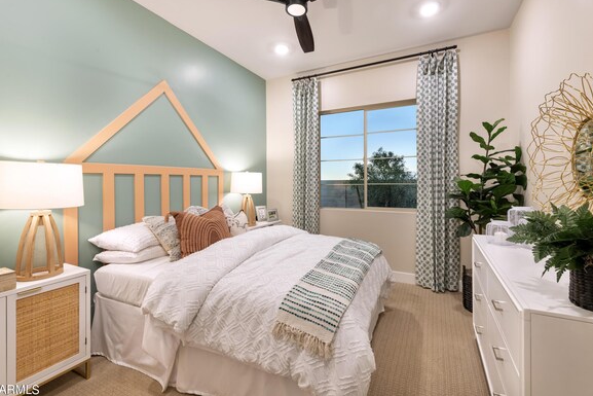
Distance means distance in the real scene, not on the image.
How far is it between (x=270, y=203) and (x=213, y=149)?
4.63ft

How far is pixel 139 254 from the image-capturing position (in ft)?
6.90

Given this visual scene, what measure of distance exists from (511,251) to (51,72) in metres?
3.23

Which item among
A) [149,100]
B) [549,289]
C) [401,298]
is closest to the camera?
[549,289]

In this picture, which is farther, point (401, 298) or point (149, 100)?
point (401, 298)

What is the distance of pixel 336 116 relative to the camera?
4098 millimetres

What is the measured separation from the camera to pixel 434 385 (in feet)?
5.93

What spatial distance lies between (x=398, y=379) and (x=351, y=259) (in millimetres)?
800

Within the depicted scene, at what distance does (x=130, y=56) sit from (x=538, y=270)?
3.28m

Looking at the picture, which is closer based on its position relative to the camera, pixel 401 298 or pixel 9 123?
pixel 9 123

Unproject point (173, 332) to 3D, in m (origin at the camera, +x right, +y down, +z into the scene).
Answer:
(-0.71, 0.78, 1.64)

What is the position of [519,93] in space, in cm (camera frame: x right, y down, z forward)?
(216, -102, 267)

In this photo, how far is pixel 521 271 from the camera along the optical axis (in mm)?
1308

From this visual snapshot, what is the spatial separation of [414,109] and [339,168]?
126 centimetres

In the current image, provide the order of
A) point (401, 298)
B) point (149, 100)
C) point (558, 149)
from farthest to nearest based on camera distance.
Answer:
point (401, 298), point (149, 100), point (558, 149)

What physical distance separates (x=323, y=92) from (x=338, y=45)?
0.76 m

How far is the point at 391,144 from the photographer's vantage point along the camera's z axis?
378 cm

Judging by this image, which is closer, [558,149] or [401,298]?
[558,149]

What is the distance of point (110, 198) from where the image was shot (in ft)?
7.61

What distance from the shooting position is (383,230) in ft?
12.2

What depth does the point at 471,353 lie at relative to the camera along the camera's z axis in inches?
83.7

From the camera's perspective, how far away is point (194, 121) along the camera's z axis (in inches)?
124

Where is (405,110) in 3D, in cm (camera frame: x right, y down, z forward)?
(144, -116, 364)
